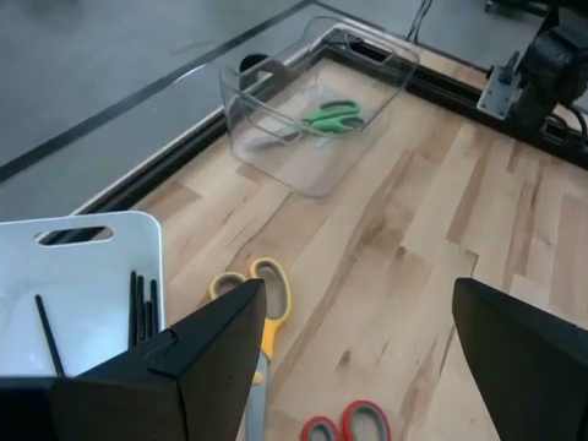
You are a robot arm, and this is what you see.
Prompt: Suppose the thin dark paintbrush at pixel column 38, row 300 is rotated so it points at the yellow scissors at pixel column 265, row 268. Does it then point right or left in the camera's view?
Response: right

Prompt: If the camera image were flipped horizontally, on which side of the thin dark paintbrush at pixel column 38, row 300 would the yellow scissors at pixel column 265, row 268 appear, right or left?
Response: left

